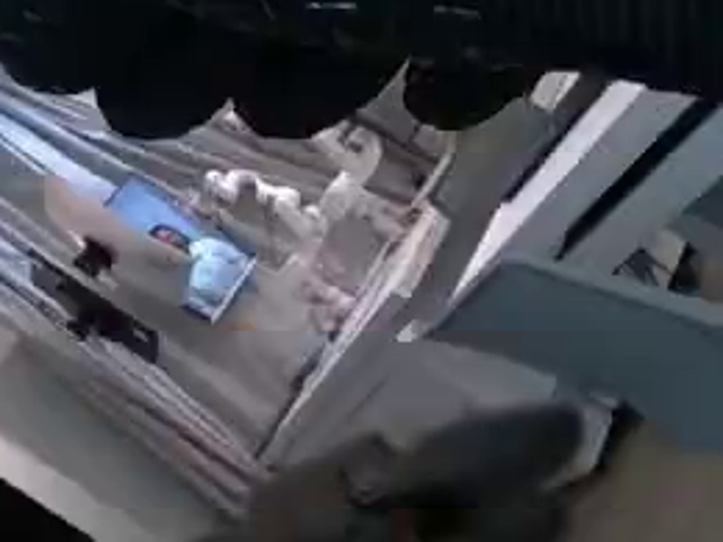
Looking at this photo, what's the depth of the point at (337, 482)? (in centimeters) About 25.2 cm.
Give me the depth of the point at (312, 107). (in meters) About 0.147 m.
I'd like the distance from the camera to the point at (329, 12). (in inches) About 4.0 in.
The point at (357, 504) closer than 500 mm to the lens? Yes.
